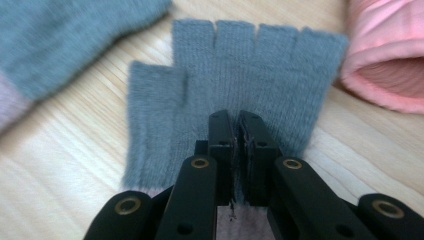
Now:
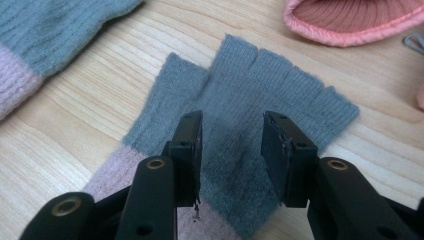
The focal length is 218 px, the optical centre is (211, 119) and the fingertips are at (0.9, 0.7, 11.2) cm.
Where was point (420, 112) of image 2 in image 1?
out of view
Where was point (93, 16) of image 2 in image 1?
[102, 28]
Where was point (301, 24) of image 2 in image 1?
[361, 82]
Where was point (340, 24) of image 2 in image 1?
[407, 88]
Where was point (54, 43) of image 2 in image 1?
[50, 58]
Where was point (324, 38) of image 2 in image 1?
[383, 100]
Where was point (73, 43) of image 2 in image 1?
[74, 61]
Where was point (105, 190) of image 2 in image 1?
out of view
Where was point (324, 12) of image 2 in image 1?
[393, 74]
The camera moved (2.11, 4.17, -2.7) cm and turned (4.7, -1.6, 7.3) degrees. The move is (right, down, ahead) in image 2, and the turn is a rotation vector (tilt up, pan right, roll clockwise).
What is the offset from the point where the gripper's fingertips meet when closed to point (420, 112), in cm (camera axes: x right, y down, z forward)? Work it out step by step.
Same point in image 1: out of view, so can't triangulate
Depth ≈ 13.2 cm
Right of the camera = (x - centre x) × depth / focal length = (420 - 211) × 13.2 / 218 = 12.7 cm
Down from the camera = (y - centre y) × depth / focal length = (112 - 119) × 13.2 / 218 = -0.4 cm
From the fingertips = (right, down, depth) - fingertips = (12.7, -0.4, 13.2) - (0.9, 0.7, 11.2) = (11.8, -1.1, 2.0) cm
If I closed now, would that point be between the fingertips? no
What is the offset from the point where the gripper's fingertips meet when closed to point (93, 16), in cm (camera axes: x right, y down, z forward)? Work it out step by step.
Same point in image 1: (102, 28)
Lens distortion: small
With the camera's turn undone = (102, 28) rotated by (-4.7, 1.6, -7.3) degrees = (103, 63)
Shift in y = 63 - 16 = 47 px
Pixels from centre = 63 - 119 = -56 px
Depth = (focal length × move down - pixels from centre × move ahead) / shift = (218 × 4.17 - (-56) × (-2.7)) / 47 = (909.06 - 151.2) / 47 = 757.86 / 47 = 16.1 cm
Right of the camera = (x - centre x) × depth / focal length = (93 - 211) × 16.1 / 218 = -8.7 cm
Down from the camera = (y - centre y) × depth / focal length = (16 - 119) × 16.1 / 218 = -7.6 cm
From the fingertips = (right, down, depth) - fingertips = (-8.7, -7.6, 16.1) - (0.9, 0.7, 11.2) = (-9.6, -8.3, 4.9) cm
If I closed now, would that point be between the fingertips? no
